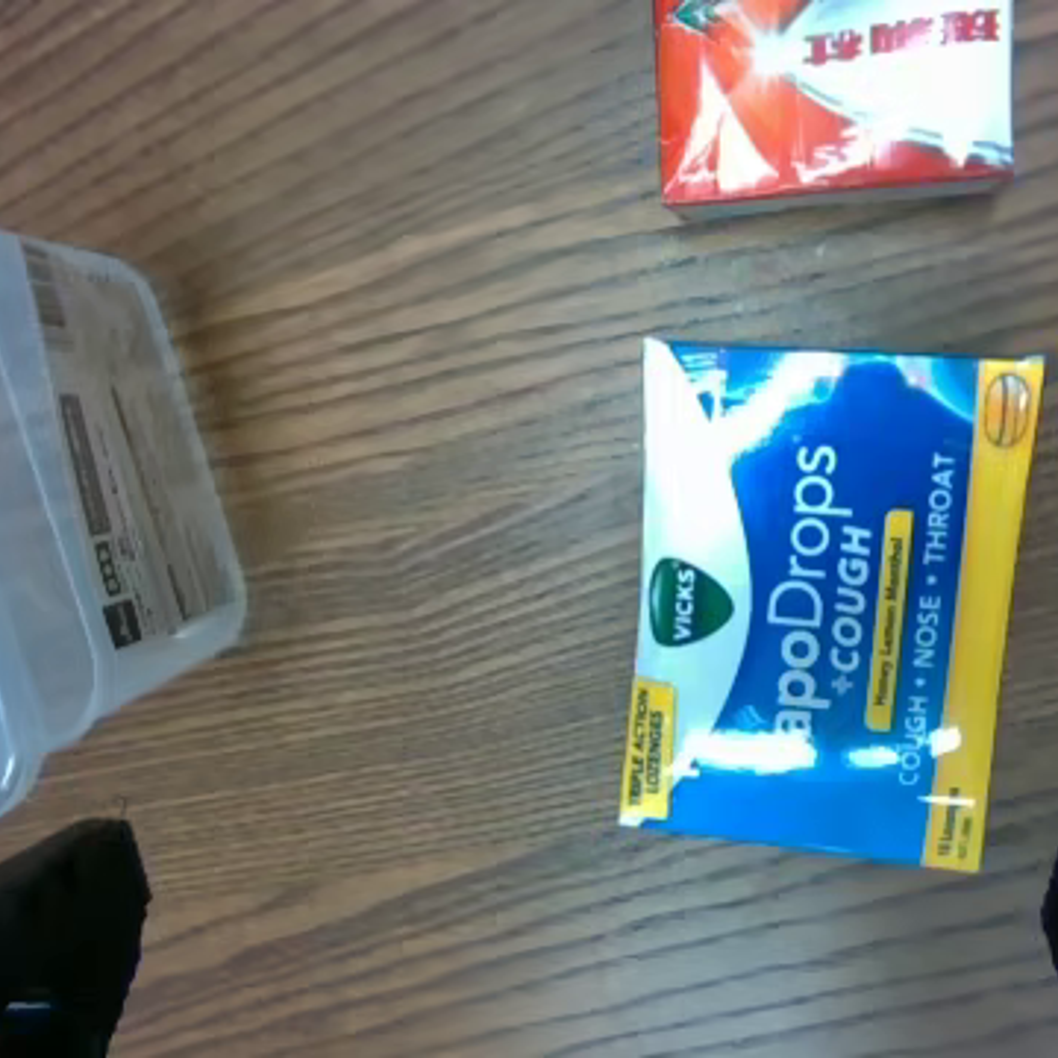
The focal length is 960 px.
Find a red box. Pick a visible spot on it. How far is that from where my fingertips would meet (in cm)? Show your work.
Where the fingertips would meet: at (580, 875), depth ≈ 9.5 cm
Red box: at (836, 101), depth ≈ 19.2 cm
Forward = object depth − fingertip depth = 19.2 − 9.5 = 9.7 cm
Right of the fingertips ≈ 5.2 cm
Down from the fingertips ≈ -12.1 cm
Straight-line distance = √(forward² + right² + down²) = √(9.7² + 5.2² + (-12.1)²) = 16.4 cm
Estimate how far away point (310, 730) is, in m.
0.27
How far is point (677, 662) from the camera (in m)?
0.21
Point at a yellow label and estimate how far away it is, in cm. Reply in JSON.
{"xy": [653, 695], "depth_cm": 21.4}
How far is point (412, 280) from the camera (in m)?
0.25
